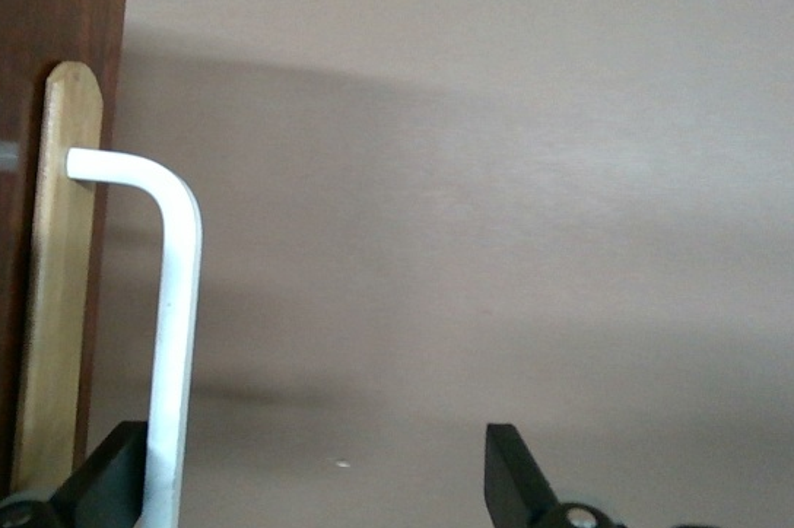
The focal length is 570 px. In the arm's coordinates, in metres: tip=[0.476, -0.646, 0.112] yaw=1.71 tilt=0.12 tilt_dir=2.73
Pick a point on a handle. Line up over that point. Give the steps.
Handle: at (184, 321)
Where the gripper would land: (320, 367)
Error right in the image ≈ -0.031 m
Error up in the image ≈ 0.043 m
Image right, in the arm's axes = (cos(yaw), sin(yaw)) = (cos(1.71), sin(1.71)) = (-0.139, 0.990)
Image up, in the arm's axes = (-sin(yaw), cos(yaw)) = (-0.990, -0.139)
Move = error right × image right + error up × image up = -0.031 × (-0.139, 0.990) + 0.043 × (-0.990, -0.139) = (-0.038, -0.037) m
Goal = tip + move = (0.476, -0.646) + (-0.038, -0.037) = (0.438, -0.683) m
Distance to move = √((-0.038)² + (-0.037)²) = 0.053 m
Lined up before the move (within 0.02 m)? 0.053 ≥ 0.02, so no
